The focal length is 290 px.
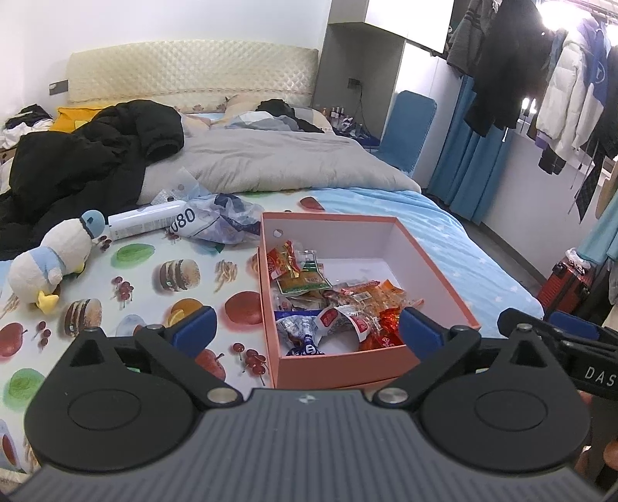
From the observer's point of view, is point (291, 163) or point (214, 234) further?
point (291, 163)

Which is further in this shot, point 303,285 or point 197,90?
point 197,90

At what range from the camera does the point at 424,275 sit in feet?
1.729

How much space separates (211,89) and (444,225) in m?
1.682

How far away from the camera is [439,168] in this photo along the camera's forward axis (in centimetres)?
235.2

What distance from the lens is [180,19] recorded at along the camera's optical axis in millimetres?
1358

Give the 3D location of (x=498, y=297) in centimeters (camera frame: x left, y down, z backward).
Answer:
(-49.8, 14.5, -63.3)

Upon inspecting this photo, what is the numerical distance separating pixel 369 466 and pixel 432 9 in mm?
2335

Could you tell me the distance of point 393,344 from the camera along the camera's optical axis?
0.432m

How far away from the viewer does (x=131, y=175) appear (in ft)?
2.253

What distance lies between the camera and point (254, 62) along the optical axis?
1698 millimetres

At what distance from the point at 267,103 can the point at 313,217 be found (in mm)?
1346

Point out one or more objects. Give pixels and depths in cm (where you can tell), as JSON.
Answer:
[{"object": "orange box", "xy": [370, 365], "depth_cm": 33.9}, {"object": "crumpled plastic bag", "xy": [219, 220], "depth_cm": 61.0}, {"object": "white bottle", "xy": [146, 222], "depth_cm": 60.6}, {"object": "plush duck", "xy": [50, 254]}, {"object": "red suitcase", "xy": [568, 285]}, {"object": "black jacket", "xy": [77, 154], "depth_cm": 55.9}]

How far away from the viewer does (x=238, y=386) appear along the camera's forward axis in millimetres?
376

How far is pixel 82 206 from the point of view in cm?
56.3

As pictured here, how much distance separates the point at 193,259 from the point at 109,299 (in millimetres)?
205

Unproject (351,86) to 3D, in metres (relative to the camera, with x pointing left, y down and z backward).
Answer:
(-0.339, -1.254, -2.064)

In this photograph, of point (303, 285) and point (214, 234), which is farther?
point (214, 234)
